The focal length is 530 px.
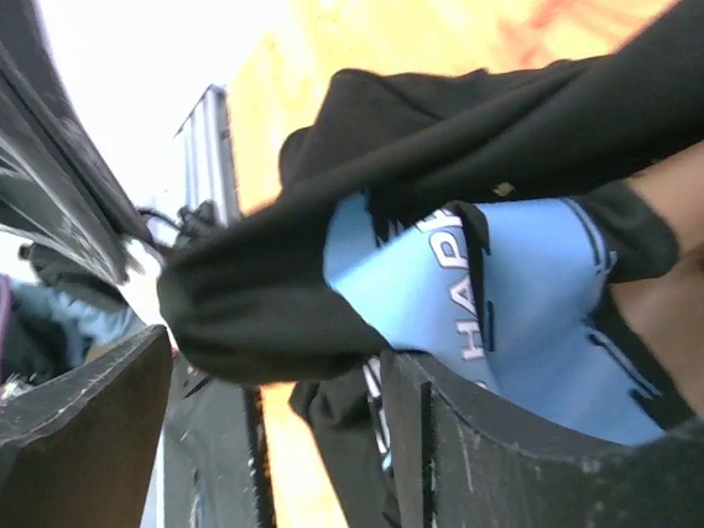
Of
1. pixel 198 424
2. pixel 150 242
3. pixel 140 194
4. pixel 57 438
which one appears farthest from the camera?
pixel 140 194

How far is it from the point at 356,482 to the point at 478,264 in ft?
0.593

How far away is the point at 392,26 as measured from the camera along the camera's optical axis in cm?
40.2

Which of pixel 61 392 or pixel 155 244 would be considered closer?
pixel 61 392

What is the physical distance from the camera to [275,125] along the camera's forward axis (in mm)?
495

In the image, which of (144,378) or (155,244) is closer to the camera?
(144,378)

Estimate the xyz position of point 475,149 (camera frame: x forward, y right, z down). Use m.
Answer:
(0.151, 0.034, -0.032)

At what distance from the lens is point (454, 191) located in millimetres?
151

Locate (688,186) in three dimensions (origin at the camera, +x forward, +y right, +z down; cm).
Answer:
(14.8, 8.7, -2.0)

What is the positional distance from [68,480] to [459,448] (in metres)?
0.061

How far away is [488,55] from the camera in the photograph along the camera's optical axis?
0.317 metres

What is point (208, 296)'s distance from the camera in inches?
5.25

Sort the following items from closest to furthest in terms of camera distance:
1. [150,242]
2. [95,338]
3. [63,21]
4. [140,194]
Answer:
[150,242]
[63,21]
[95,338]
[140,194]

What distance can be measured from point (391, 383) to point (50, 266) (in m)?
0.331

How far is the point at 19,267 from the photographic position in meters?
0.368

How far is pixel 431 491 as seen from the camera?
0.307 ft

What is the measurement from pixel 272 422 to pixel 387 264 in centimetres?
24.7

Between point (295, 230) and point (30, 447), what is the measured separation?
0.272 ft

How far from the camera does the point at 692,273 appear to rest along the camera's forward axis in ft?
0.645

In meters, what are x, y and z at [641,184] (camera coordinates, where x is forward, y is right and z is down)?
(0.149, 0.076, -0.021)

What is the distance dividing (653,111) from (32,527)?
16.7 cm

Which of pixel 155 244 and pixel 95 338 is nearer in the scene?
pixel 155 244

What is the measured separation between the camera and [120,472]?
103 mm
